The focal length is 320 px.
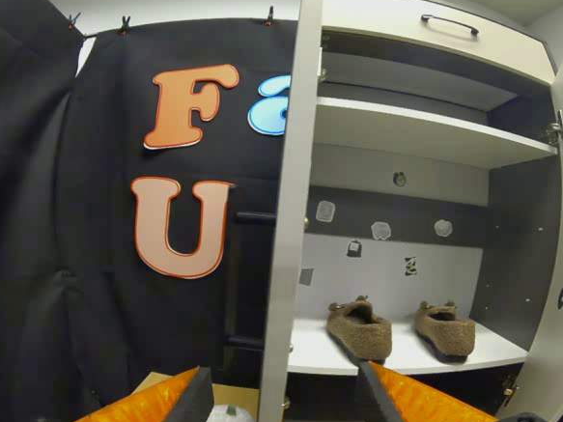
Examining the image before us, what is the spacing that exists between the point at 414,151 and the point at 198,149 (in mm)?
594

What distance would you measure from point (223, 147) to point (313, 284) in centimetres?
50.2

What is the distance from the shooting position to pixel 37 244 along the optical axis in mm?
690

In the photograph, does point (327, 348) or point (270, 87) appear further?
point (270, 87)

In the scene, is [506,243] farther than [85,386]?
No

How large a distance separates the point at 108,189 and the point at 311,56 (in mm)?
903

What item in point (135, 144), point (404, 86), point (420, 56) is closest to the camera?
point (420, 56)

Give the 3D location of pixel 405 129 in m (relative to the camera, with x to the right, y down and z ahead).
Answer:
(0.238, -0.182, 0.549)

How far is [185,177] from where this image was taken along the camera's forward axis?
33.98 inches

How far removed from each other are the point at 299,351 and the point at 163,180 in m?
0.65

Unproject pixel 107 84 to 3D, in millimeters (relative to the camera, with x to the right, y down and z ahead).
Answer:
(-608, -517, 882)

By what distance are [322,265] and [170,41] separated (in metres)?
1.01

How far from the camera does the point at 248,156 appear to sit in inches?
34.05

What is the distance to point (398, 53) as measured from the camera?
1.600 feet

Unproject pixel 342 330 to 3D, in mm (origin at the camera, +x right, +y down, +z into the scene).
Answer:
(114, 251, 526)

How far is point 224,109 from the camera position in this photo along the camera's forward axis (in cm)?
88.4

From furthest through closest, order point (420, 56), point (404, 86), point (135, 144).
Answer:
point (135, 144) > point (404, 86) > point (420, 56)

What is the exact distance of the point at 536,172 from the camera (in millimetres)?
488

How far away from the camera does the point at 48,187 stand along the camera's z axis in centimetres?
73.6

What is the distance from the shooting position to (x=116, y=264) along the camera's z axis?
88.8 centimetres

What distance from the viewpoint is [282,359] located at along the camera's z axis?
16.7 cm

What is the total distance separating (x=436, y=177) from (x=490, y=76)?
0.35m

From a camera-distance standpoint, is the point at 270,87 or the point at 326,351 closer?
the point at 326,351
